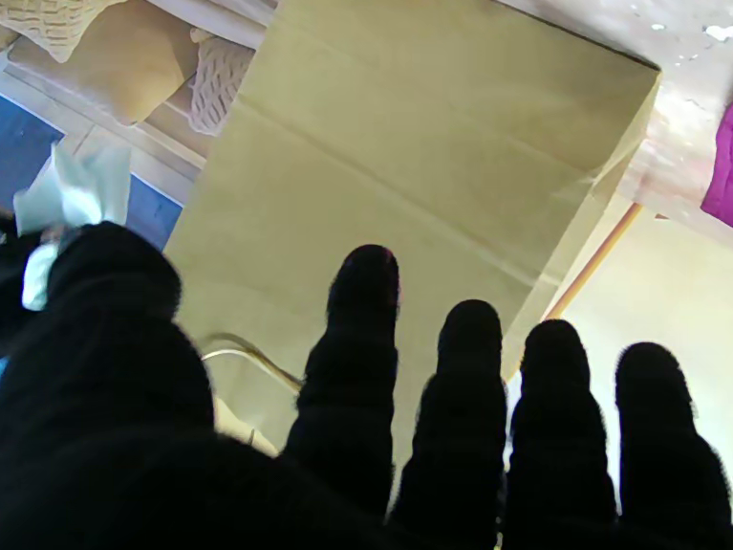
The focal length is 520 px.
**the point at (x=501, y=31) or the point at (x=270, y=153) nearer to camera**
point at (x=501, y=31)

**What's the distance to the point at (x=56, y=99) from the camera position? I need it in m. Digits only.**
0.864

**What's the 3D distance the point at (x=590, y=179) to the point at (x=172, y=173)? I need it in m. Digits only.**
0.699

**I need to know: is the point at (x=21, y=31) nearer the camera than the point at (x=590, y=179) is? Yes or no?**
No.

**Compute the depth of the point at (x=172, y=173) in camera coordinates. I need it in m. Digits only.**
0.806

